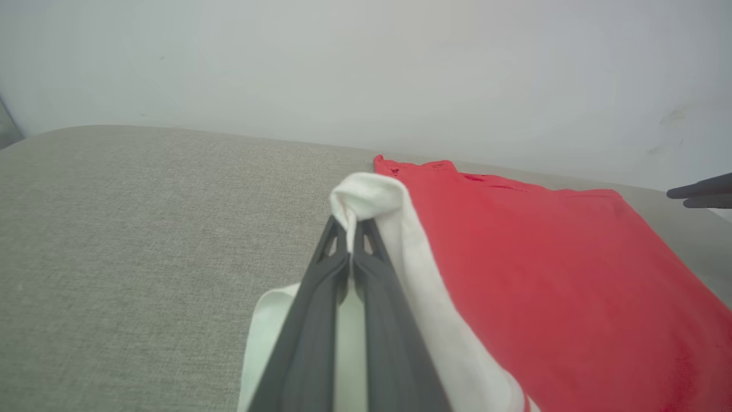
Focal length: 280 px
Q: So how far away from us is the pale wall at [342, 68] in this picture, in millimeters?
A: About 502 mm.
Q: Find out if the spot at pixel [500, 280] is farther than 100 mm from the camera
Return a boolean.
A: True
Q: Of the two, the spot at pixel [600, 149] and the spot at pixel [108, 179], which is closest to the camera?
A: The spot at pixel [108, 179].
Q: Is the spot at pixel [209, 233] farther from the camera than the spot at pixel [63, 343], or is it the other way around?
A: The spot at pixel [209, 233].
